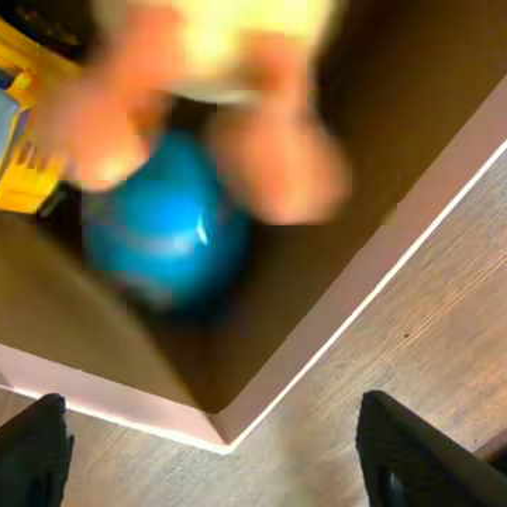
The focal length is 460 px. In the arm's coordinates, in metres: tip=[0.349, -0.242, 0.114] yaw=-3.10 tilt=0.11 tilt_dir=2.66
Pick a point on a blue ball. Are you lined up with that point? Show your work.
Blue ball: pixel (168, 238)
Where the gripper would land: (198, 255)
Gap right in the image ≈ -0.011 m
Gap up in the image ≈ 0.006 m
Image right, in the arm's axes = (cos(yaw), sin(yaw)) = (cos(-3.10), sin(-3.10)) = (-0.999, -0.042)
Image up, in the arm's axes = (-sin(yaw), cos(yaw)) = (0.042, -0.999)
Move = gap right × image right + gap up × image up = -0.011 × (-0.999, -0.042) + 0.006 × (0.042, -0.999) = (0.011, -0.006) m
Target = tip + move = (0.349, -0.242) + (0.011, -0.006) = (0.360, -0.248) m
Length of the move = √(0.011² + (-0.006)²) = 0.013 m
Lined up (within 0.02 m)? 0.013 < 0.02, so yes
